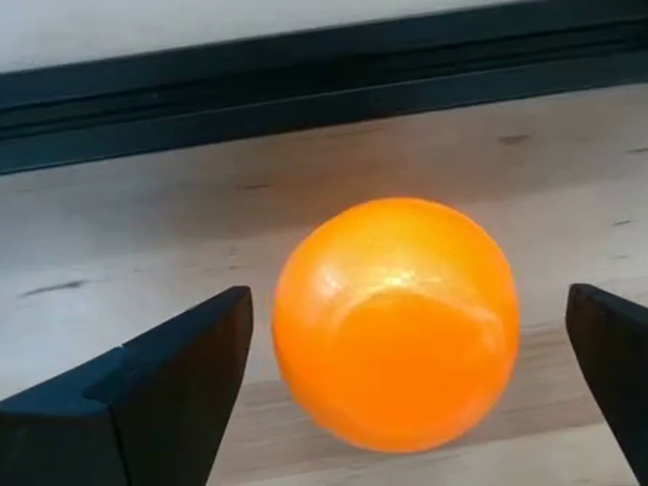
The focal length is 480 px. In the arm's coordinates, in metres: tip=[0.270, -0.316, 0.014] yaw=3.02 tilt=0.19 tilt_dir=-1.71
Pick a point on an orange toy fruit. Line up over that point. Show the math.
Orange toy fruit: pixel (395, 303)
Spot straight below the gripper: (413, 307)
Gap right in the image ≈ -0.006 m
Gap up in the image ≈ 0.010 m
Image right, in the arm's axes = (cos(yaw), sin(yaw)) = (cos(3.02), sin(3.02)) = (-0.993, 0.121)
Image up, in the arm's axes = (-sin(yaw), cos(yaw)) = (-0.121, -0.993)
Move = gap right × image right + gap up × image up = -0.006 × (-0.993, 0.121) + 0.010 × (-0.121, -0.993) = (0.005, -0.011) m
New position = tip + move = (0.270, -0.316) + (0.005, -0.011) = (0.275, -0.327) m
Length of the move = √(0.005² + (-0.011)²) = 0.012 m
Lined up before the move (within 0.02 m)? 0.012 < 0.02, so yes
